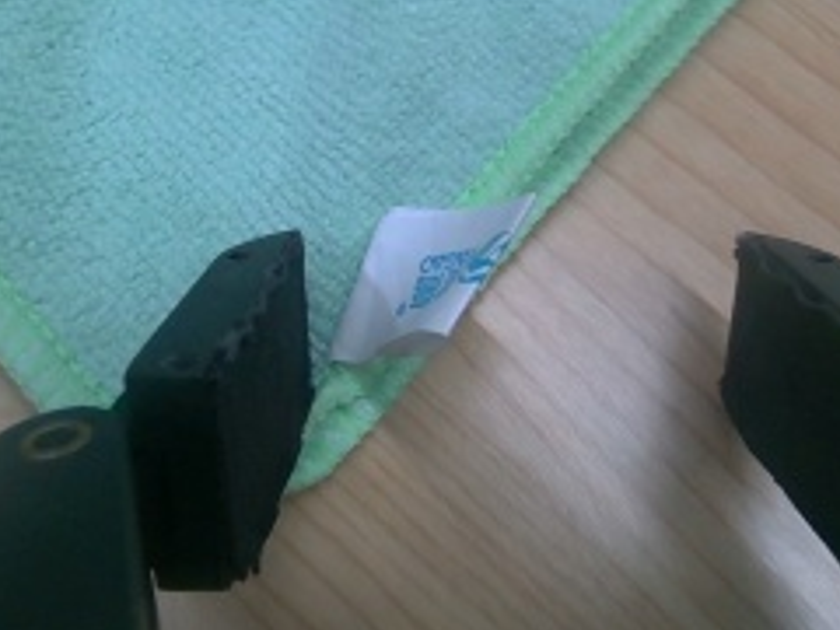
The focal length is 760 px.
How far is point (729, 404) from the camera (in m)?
0.106
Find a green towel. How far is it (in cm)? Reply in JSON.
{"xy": [138, 43], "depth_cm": 12.9}
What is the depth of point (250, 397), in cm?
7.2
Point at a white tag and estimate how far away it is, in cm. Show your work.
Location: (435, 250)
Opposite edges: (372, 247), (469, 296)
Span in the image = sqrt((469 - 372)^2 + (296 - 247)^2) = 109 px
Actual span ≈ 1.4 cm
Distance = focal length * actual span / span in the image = 760 * 1.4 / 109 = 9.8 cm
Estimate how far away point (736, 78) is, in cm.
12.9
